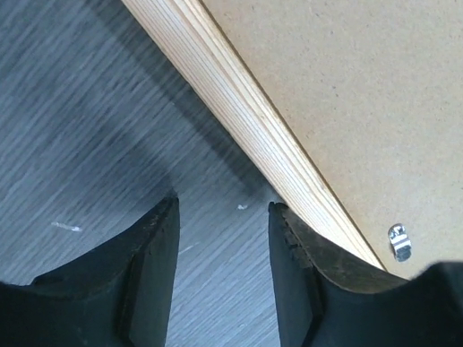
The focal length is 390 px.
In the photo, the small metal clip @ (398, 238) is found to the right of the gripper.
